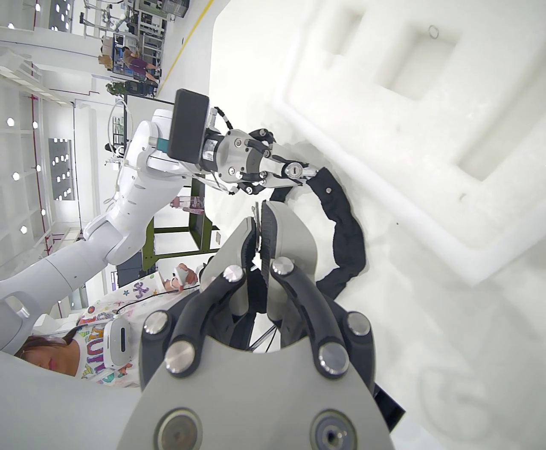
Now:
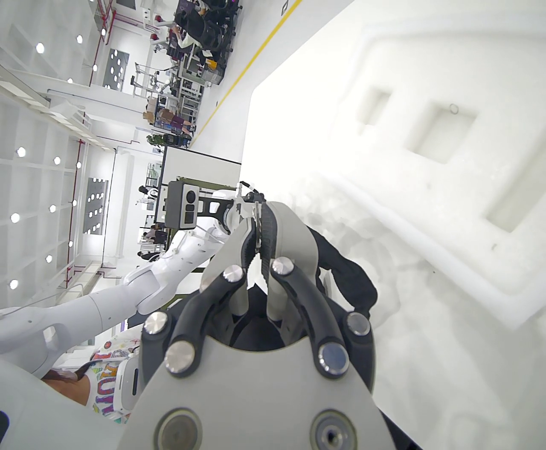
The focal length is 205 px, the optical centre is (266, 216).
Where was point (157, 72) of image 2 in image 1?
[109, 6]
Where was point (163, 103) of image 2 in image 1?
[120, 43]
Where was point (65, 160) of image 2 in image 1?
[19, 120]
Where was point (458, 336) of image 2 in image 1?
[417, 286]
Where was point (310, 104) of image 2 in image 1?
[277, 33]
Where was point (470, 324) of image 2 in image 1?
[429, 275]
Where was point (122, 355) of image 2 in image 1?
[107, 317]
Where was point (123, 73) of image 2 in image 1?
[71, 10]
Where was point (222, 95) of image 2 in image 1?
[188, 30]
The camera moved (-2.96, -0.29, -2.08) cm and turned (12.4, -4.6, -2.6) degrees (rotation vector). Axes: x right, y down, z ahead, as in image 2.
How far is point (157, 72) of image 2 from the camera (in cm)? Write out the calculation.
Same point in image 1: (109, 6)
Lens distortion: too large to triangulate
Depth by eye: about 533.5 cm
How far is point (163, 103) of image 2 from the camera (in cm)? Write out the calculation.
Same point in image 1: (120, 43)
Lens distortion: too large to triangulate
Depth by eye: about 547.0 cm
